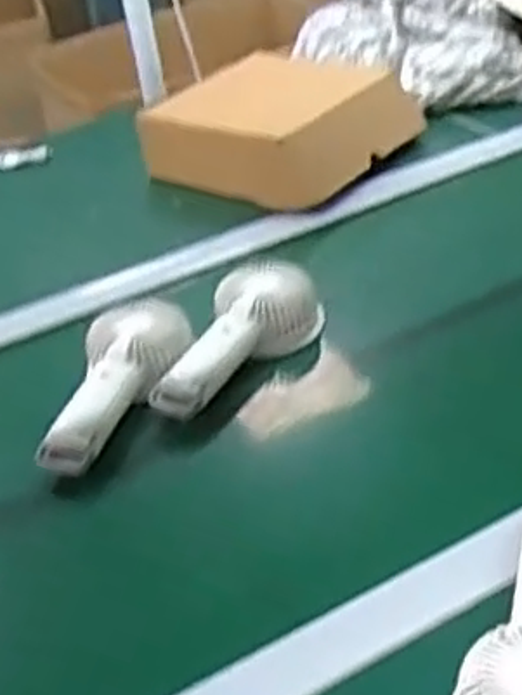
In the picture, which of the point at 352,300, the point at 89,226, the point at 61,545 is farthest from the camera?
the point at 89,226

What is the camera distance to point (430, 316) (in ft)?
2.772

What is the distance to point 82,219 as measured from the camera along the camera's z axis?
1057 millimetres

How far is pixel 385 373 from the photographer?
30.90 inches

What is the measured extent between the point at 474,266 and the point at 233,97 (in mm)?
330

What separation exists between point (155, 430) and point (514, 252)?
0.392 metres

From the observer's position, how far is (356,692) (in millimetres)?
519

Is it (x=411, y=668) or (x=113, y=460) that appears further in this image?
(x=113, y=460)

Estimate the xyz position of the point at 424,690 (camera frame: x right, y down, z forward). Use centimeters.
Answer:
(8.4, 17.6, 51.5)

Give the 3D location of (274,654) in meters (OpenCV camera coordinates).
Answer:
(0.008, 0.169, 0.558)

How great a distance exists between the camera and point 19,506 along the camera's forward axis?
26.91 inches

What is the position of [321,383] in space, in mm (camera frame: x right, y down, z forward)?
(47, 28, 779)

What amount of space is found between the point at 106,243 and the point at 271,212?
0.180 meters

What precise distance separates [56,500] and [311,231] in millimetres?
392

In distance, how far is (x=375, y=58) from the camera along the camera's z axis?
1.147 m

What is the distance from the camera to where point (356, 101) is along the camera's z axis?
3.467ft

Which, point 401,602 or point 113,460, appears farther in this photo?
point 113,460

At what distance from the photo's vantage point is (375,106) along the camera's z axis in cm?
104.7

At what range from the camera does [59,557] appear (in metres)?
0.643

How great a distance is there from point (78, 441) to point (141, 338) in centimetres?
9.9

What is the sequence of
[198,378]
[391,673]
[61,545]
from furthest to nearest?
[198,378], [61,545], [391,673]

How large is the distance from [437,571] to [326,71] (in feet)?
2.220

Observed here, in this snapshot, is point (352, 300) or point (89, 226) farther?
point (89, 226)
